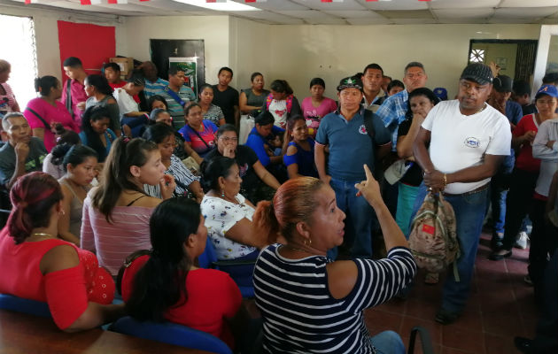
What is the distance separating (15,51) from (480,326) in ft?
21.4

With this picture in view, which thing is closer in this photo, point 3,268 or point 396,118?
point 3,268

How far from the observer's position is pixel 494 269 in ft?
11.9

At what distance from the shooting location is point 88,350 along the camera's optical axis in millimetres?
1371

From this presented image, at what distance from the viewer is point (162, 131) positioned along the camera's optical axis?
321 centimetres

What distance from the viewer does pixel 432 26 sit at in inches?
280

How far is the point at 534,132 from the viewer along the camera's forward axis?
331 cm

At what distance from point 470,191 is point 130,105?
3.94 metres

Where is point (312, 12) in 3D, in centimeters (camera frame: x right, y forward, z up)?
(48, 596, 235)

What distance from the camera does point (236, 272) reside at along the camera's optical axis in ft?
7.97

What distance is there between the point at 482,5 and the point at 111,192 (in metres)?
4.70

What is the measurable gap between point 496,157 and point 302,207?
1.59 metres

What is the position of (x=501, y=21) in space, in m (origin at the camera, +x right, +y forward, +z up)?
(3.45, 6.45, 2.41)

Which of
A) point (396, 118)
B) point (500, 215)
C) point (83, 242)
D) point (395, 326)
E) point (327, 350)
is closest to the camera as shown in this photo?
point (327, 350)

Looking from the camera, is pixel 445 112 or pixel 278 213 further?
pixel 445 112

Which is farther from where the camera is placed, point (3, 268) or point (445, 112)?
point (445, 112)

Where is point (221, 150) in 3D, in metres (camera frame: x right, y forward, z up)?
(-0.50, 3.68, 0.24)

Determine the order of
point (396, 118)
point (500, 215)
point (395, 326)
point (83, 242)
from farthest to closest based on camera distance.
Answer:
1. point (500, 215)
2. point (396, 118)
3. point (395, 326)
4. point (83, 242)

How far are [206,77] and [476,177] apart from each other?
5428 mm

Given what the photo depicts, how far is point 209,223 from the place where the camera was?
2.41 meters

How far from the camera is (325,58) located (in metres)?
7.90

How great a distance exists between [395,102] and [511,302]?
5.81ft

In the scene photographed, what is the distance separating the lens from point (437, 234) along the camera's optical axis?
8.27 ft
